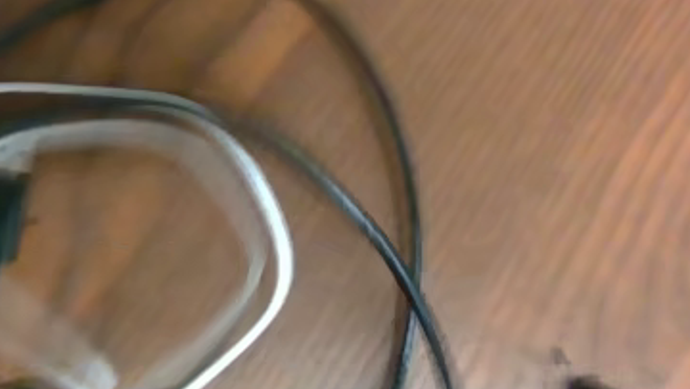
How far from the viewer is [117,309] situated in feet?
0.62

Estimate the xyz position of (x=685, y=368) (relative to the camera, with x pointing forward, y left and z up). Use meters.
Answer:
(0.235, -0.123, -0.064)

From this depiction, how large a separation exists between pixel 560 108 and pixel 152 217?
0.15 m

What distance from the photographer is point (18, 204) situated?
17.9cm

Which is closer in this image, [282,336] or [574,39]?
[282,336]

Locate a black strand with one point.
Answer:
[414, 278]

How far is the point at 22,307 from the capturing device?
181 mm

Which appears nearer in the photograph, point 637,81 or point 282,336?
point 282,336

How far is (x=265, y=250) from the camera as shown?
200mm

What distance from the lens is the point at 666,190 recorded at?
0.24 m

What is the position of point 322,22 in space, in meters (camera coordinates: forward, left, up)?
(0.210, 0.008, 0.058)

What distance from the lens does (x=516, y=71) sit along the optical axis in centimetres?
22.6

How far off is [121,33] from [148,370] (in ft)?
0.35

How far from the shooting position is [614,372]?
8.99 inches

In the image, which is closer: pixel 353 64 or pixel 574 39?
pixel 353 64

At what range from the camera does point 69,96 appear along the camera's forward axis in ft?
0.62

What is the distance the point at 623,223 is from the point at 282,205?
124 mm

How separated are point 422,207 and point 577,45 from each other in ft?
0.28
